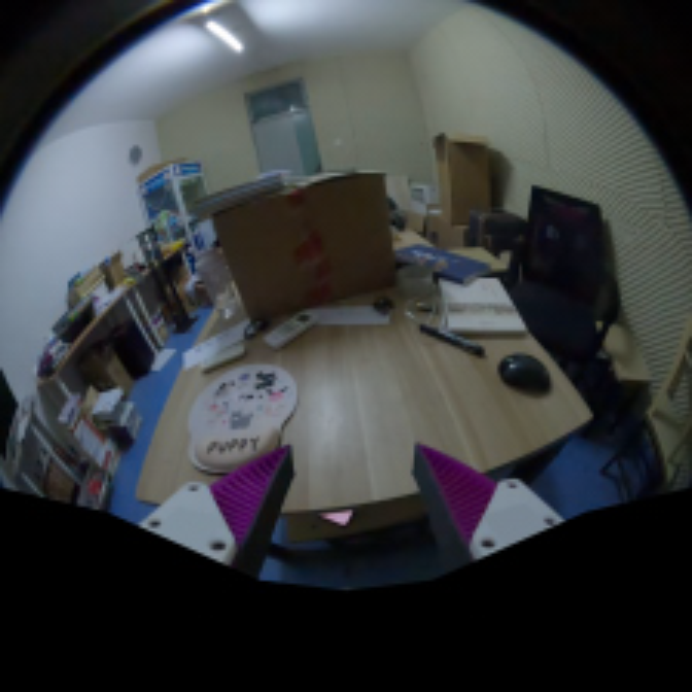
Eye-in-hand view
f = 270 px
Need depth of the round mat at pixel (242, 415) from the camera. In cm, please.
Its depth is about 44.2 centimetres.
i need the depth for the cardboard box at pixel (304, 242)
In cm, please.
Maybe 60.4 centimetres.
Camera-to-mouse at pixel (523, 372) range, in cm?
The mouse at pixel (523, 372) sits about 37.4 centimetres away.
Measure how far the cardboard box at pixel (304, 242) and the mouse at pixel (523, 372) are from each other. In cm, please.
Close to 53.7 centimetres.
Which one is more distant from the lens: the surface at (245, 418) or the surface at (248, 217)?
The surface at (248, 217) is farther.
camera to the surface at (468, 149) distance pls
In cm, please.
154.7 centimetres.
